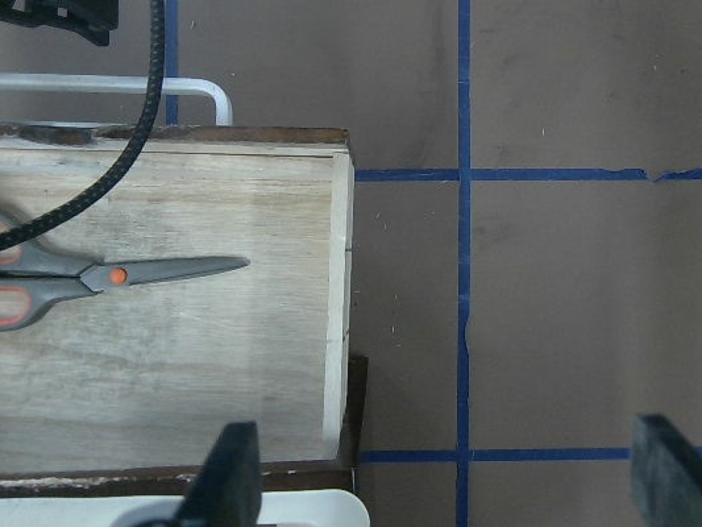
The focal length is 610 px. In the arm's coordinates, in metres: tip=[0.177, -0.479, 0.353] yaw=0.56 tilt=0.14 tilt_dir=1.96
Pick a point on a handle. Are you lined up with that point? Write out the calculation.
Handle: at (4, 303)
Where the gripper would land: (404, 297)
Error right in the image ≈ -0.257 m
Error up in the image ≈ 0.014 m
Image right, in the arm's axes = (cos(yaw), sin(yaw)) = (cos(0.56), sin(0.56)) = (0.847, 0.531)
Image up, in the arm's axes = (-sin(yaw), cos(yaw)) = (-0.531, 0.847)
Move = error right × image right + error up × image up = -0.257 × (0.847, 0.531) + 0.014 × (-0.531, 0.847) = (-0.225, -0.125) m
New position = tip + move = (0.177, -0.479) + (-0.225, -0.125) = (-0.048, -0.604) m
Distance to move = √((-0.225)² + (-0.125)²) = 0.257 m
Lined up (within 0.02 m)? 0.257 ≥ 0.02, so no
